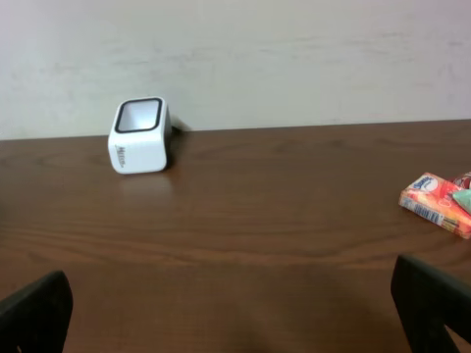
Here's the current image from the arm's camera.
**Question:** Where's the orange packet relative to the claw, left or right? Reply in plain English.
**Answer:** The orange packet? right.

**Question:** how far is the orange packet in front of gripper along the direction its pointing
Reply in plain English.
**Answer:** The orange packet: 0.23 m.

